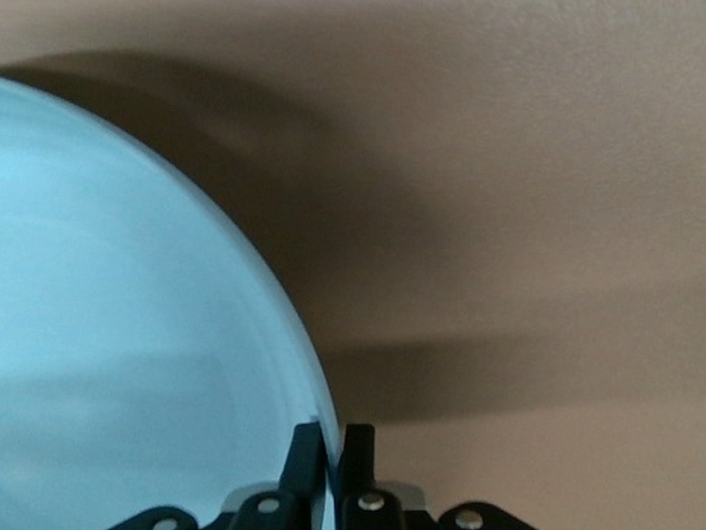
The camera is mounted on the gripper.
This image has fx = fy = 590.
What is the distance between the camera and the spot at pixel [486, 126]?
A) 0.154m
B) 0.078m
A

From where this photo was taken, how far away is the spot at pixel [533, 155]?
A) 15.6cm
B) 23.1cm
A

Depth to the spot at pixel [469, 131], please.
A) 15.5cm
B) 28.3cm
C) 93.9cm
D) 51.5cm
A

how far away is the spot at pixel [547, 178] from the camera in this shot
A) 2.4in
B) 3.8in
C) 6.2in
C

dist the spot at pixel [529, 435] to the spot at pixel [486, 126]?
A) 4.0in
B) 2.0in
A

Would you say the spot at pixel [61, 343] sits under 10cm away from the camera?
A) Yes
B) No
B

